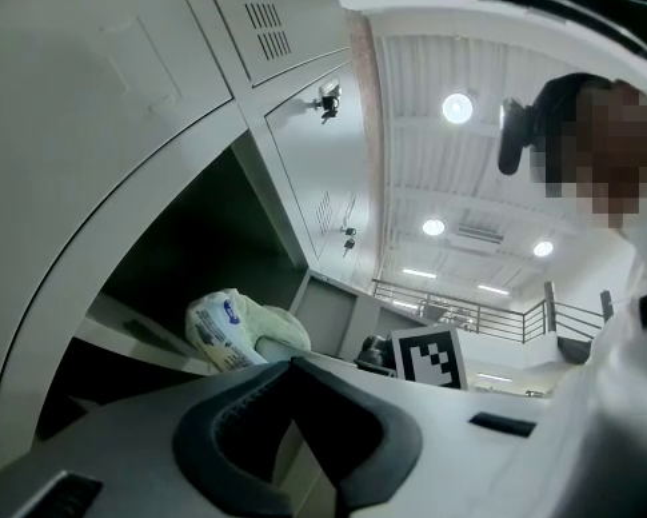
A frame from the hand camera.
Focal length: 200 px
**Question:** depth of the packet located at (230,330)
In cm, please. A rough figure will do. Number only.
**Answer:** 17

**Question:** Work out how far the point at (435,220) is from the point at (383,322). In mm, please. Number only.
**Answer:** 4747

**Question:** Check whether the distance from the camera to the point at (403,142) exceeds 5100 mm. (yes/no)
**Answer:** no

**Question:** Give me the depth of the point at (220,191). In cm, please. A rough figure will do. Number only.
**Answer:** 25

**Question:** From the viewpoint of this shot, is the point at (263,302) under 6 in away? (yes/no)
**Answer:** no

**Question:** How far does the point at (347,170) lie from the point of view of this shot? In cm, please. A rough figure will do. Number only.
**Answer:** 46

